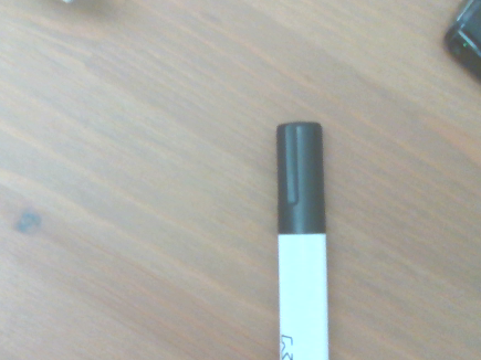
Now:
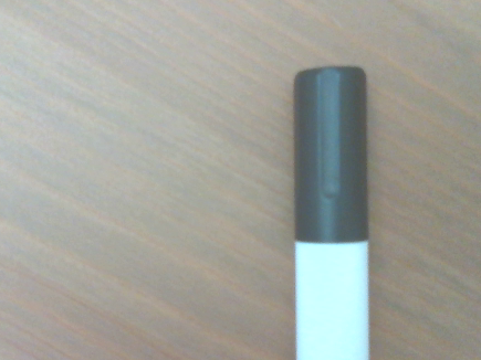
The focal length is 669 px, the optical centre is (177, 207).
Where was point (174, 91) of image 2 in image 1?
[220, 136]
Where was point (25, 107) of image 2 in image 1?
[122, 145]
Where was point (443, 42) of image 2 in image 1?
[398, 108]
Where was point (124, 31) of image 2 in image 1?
[188, 97]
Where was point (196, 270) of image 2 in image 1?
[232, 256]
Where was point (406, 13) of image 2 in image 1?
[373, 89]
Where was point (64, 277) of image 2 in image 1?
[143, 259]
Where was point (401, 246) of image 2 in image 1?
[371, 243]
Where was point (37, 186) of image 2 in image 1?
[127, 197]
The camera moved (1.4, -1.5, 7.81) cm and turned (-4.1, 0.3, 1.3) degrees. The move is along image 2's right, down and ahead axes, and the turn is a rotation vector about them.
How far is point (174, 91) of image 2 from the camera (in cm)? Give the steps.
Same point in image 1: (220, 136)
Lens distortion: small
Without the rotation = (220, 136) rotated by (4.1, -0.3, -1.3) degrees = (215, 86)
Parallax in x = 215 - 174 = 41 px
Pixels from centre = 215 - 177 = 38 px
Depth = (focal length * move right - pixels from centre * move ahead) / parallax = (669 * 1.4 - 38 * 7.81) / 41 = (936.6 - 296.78) / 41 = 639.82 / 41 = 15.6 cm
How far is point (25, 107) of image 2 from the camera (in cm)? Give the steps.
Same point in image 1: (122, 145)
Lens distortion: small
Without the rotation = (122, 145) rotated by (4.1, -0.3, -1.3) degrees = (116, 98)
Parallax in x = 116 - 25 = 91 px
Pixels from centre = 116 - 177 = -61 px
Depth = (focal length * move right - pixels from centre * move ahead) / parallax = (669 * 1.4 - (-61) * 7.81) / 91 = (936.6 - (-476.41)) / 91 = 1413.01 / 91 = 15.5 cm
